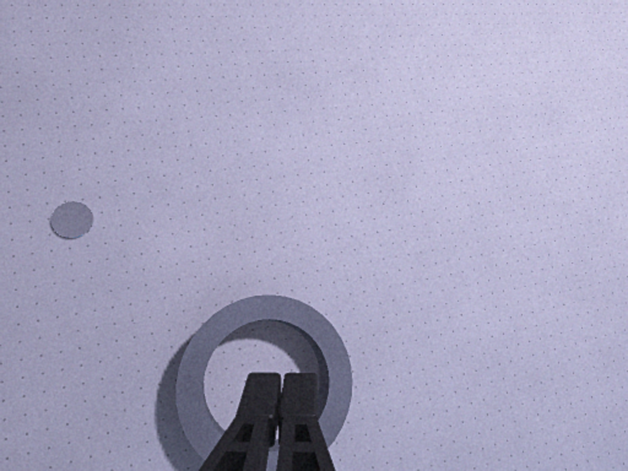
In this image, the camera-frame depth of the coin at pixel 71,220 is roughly 26.8 cm.
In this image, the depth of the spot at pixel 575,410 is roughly 32.3 cm.
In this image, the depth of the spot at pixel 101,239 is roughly 27.1 cm.
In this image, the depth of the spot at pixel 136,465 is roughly 24.8 cm.
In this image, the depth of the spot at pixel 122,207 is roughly 27.8 cm.
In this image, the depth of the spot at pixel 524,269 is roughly 34.0 cm.
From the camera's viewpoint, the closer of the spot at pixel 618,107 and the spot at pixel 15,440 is the spot at pixel 15,440.
